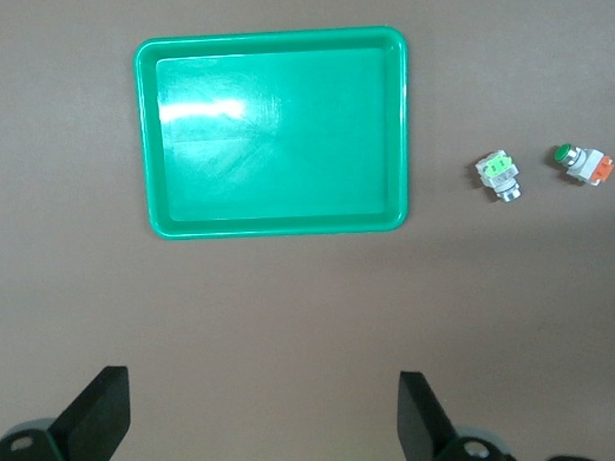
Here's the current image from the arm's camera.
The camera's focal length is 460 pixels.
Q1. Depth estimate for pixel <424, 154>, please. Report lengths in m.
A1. 0.605 metres

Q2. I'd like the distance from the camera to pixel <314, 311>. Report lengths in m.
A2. 0.644 metres

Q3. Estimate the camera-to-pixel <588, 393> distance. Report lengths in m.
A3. 0.678 metres

